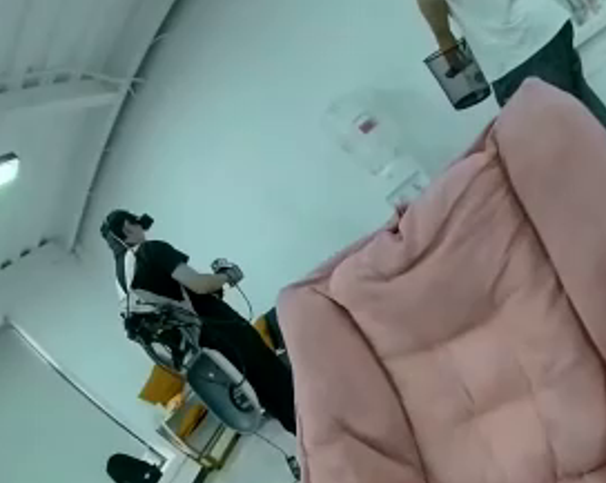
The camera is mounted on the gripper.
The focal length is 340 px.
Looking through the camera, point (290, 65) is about 2.09 m away.
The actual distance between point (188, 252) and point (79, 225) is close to 1.43 m.
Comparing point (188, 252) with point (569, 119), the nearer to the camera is point (569, 119).
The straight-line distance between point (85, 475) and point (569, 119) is 3.76 m.
